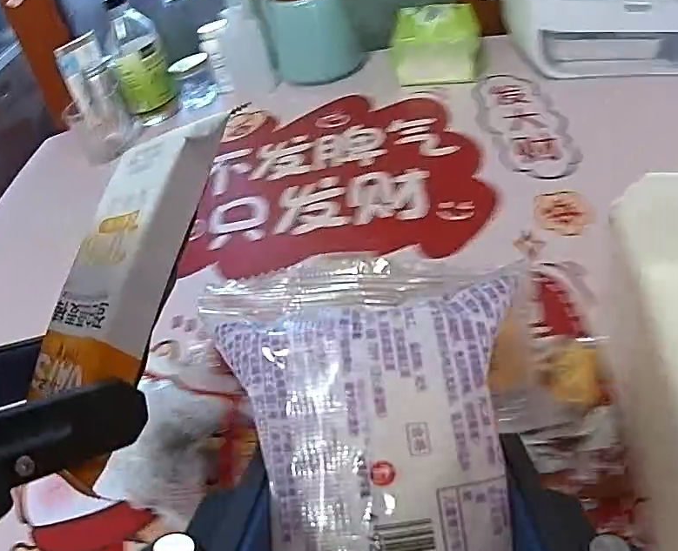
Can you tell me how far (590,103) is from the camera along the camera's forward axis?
532 millimetres

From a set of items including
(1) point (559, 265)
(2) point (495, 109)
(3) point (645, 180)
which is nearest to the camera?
(3) point (645, 180)

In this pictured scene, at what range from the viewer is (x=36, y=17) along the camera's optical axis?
2.191 ft

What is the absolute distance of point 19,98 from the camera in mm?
1684

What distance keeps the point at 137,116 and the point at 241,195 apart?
30.0 centimetres

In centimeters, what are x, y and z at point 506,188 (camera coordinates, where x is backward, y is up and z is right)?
(-45.7, 8.0, 14.9)

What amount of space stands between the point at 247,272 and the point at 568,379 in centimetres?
27.6

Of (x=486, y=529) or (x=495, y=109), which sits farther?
(x=495, y=109)

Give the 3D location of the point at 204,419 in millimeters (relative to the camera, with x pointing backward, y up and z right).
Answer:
(-299, -84, -80)

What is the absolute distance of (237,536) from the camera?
82 millimetres

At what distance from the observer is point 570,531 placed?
0.08 m

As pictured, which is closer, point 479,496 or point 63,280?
point 479,496

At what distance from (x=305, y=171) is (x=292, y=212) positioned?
0.07m

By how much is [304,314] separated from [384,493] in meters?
0.04

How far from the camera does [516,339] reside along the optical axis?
11.89 inches

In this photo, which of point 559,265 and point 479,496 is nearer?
point 479,496

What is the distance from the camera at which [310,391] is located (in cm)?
10.5

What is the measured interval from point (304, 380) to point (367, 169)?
432 mm

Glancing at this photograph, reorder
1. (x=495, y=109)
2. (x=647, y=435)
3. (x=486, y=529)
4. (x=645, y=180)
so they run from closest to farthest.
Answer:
(x=486, y=529), (x=647, y=435), (x=645, y=180), (x=495, y=109)

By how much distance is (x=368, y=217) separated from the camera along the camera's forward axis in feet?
1.53

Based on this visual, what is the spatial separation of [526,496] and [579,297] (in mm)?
306

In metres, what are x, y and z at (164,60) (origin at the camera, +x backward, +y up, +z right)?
(-0.683, 0.304, -0.251)

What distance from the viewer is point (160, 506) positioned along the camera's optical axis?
28.4 centimetres
